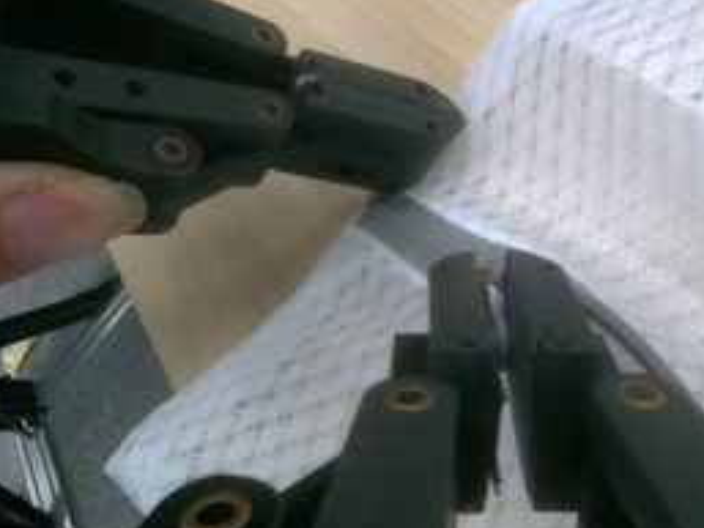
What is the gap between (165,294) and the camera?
20.0cm

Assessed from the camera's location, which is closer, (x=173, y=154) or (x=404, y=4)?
(x=173, y=154)

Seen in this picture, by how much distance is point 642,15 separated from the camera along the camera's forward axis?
0.12m

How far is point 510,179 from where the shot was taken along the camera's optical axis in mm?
134

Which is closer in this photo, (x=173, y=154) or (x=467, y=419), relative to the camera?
(x=467, y=419)

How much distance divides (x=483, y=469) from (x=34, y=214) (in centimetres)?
7.4

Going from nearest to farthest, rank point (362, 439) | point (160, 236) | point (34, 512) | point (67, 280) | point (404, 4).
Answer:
point (362, 439) → point (404, 4) → point (160, 236) → point (34, 512) → point (67, 280)

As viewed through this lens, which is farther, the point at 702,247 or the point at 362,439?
the point at 702,247

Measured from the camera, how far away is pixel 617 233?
0.387ft

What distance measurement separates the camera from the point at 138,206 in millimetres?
104

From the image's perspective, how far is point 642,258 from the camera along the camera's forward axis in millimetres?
114

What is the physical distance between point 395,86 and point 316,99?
2.2cm

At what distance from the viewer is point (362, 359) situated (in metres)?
0.14

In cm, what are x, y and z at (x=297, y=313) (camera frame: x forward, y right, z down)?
(15.6, -1.3, 1.3)

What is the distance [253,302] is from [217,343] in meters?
0.02

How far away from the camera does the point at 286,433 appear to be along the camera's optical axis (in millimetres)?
147

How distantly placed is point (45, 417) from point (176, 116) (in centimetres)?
141.3

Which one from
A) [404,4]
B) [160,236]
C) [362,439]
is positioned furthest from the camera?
[160,236]

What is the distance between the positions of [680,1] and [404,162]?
0.233 ft

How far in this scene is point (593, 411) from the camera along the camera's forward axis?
0.07 metres

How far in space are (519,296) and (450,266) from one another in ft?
0.05

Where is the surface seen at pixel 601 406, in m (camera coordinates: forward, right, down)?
(0.063, 0.028, 0.016)

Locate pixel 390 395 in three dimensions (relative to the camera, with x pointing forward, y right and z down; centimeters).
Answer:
(6.9, 0.5, 1.5)
